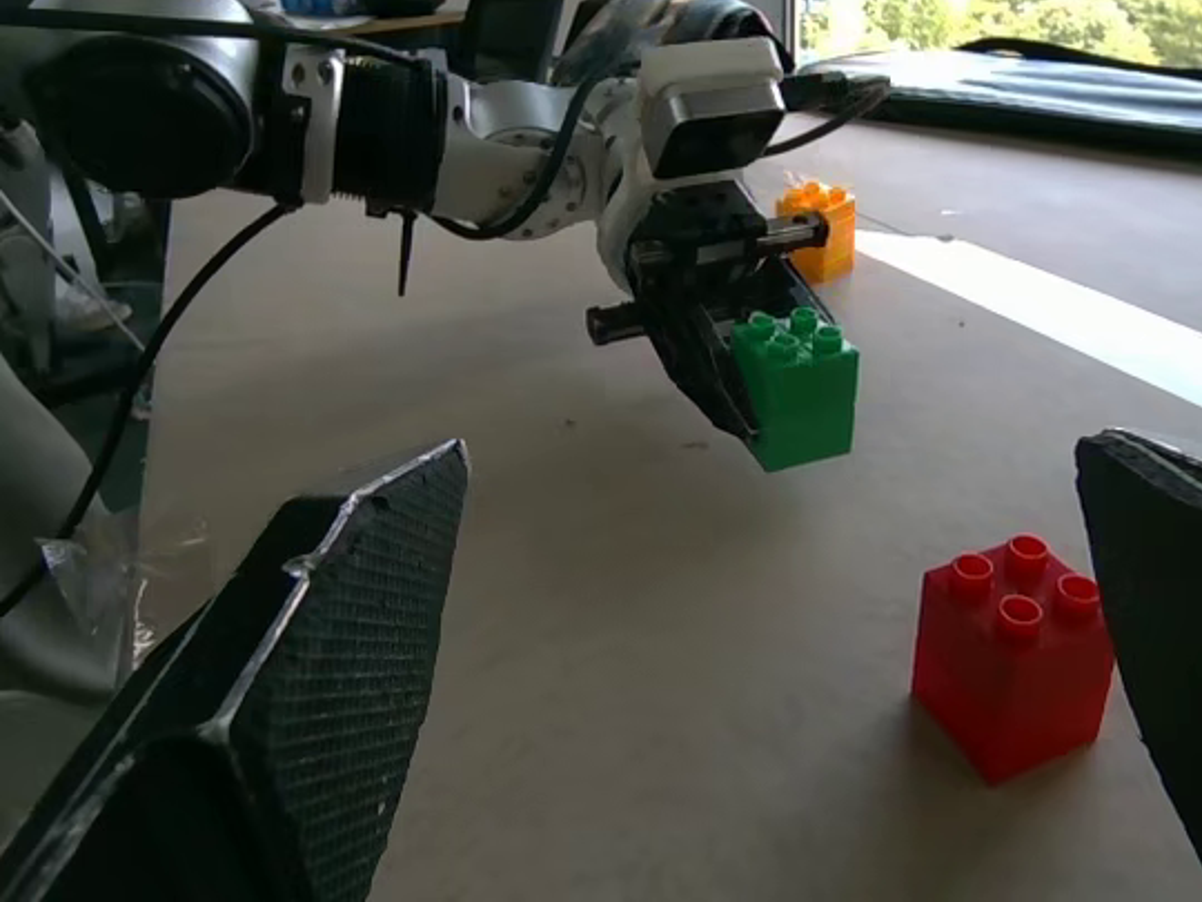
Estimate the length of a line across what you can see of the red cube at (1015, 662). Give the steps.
Real size ≈ 4.7 cm
Opposite edges: (966, 552), (1057, 755)
Size in the image = √((1057 − 966)² + (755 − 552)²) = 222 px
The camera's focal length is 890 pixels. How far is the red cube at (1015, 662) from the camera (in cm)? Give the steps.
Depth = focal length × real size ÷ size in the image = 890 × 4.7 ÷ 222 = 18.8 cm
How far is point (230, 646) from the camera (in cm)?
6.2
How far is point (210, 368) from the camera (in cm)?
37.3
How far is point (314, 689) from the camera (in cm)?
6.6
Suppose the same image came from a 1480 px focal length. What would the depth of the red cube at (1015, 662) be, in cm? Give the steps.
Depth = focal length × real size ÷ size in the image = 1480 × 4.7 ÷ 222 = 31.3 cm
